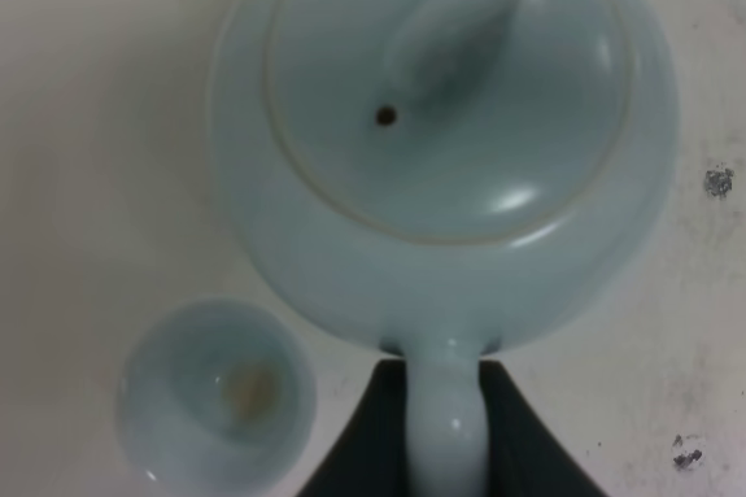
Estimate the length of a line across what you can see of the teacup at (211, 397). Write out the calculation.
True size ≈ 5.8 cm
Endpoints: (119, 388), (314, 409)
Apparent size = √((314 − 119)² + (409 − 388)²) = 196 px
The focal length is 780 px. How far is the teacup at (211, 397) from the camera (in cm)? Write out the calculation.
Distance from the camera = focal length × true size ÷ apparent size = 780 × 5.8 ÷ 196 = 23.1 cm
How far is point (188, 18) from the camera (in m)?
0.284
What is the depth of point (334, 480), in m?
0.086
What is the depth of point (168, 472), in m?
0.224
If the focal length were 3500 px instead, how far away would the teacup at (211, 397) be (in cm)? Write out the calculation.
Distance from the camera = focal length × true size ÷ apparent size = 3500 × 5.8 ÷ 196 = 103.6 cm
